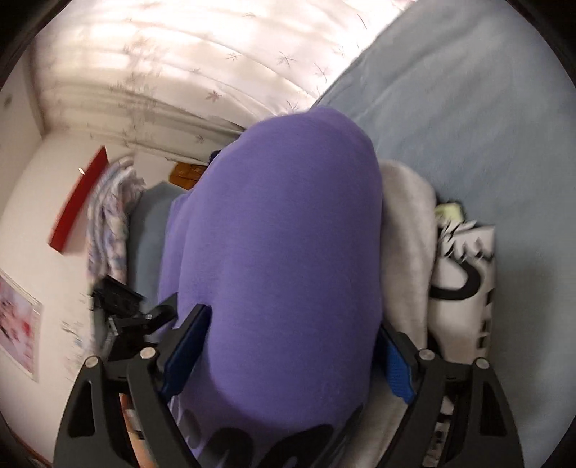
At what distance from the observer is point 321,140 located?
0.368 feet

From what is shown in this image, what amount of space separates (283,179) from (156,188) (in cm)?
60.6

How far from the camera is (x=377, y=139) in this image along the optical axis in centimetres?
30.4

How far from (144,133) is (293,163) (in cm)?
134.1

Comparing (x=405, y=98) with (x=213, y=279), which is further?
(x=405, y=98)

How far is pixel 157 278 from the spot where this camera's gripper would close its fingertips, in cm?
48.8

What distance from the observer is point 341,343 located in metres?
0.08

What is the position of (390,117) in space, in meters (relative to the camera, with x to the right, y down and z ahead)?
(0.165, -0.212, 0.284)

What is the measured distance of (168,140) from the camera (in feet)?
3.33

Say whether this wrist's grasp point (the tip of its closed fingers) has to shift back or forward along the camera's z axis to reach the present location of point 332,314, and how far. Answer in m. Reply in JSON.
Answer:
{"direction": "back", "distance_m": 0.047}

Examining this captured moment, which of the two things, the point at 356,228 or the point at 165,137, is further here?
the point at 165,137

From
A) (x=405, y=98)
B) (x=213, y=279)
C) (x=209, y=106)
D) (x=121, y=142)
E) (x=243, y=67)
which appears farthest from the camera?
(x=121, y=142)

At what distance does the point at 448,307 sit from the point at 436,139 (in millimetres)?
200

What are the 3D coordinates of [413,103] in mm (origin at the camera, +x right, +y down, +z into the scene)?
(186, -213, 235)

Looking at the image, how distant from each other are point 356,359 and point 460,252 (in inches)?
3.96

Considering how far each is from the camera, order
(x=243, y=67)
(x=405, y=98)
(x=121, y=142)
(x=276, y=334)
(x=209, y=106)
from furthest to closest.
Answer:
1. (x=121, y=142)
2. (x=209, y=106)
3. (x=243, y=67)
4. (x=405, y=98)
5. (x=276, y=334)

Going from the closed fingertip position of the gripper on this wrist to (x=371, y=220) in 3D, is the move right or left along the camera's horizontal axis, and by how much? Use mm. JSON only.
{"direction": "right", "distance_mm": 43}

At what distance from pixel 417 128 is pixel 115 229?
66.7cm

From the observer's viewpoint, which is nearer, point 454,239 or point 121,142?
point 454,239

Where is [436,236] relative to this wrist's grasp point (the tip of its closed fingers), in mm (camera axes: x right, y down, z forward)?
(103, -45, 1)

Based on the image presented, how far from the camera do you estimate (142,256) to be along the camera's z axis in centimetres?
48.4

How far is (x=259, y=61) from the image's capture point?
0.63m

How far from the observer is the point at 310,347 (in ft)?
0.25

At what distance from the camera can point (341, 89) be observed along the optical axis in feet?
1.73

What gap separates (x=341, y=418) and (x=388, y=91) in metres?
0.46

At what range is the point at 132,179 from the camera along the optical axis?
0.47 metres

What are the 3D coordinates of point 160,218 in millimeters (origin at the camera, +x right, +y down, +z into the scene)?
(-345, -80, 522)
